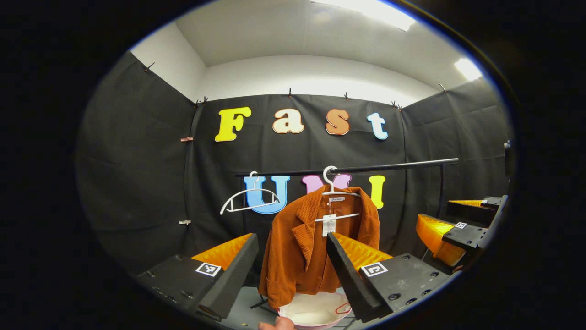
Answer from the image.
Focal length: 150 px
In this photo, of pixel (x=258, y=265) and pixel (x=302, y=91), the one closer to the camera is pixel (x=258, y=265).
Between pixel (x=286, y=211) and pixel (x=302, y=142), the one that comes first in depth is pixel (x=286, y=211).
Pixel (x=185, y=178) lies at roughly 0.879 m from the camera.
Pixel (x=281, y=206) lies at roughly 0.926 m from the camera.
From the lens, pixel (x=292, y=143) is about 1.003 m away.
Measured in 3D, the distance from pixel (x=258, y=265) to pixel (x=302, y=142) is 1.116 m.
